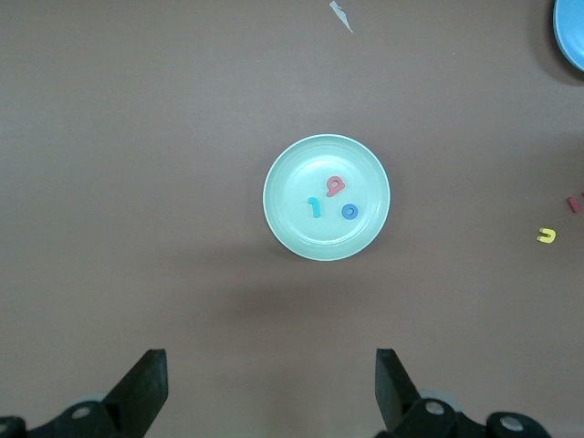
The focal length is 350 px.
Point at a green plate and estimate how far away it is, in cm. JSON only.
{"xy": [327, 195], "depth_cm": 56.7}
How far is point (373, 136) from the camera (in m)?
0.561
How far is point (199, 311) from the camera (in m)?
0.599
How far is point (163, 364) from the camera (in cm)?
14.9
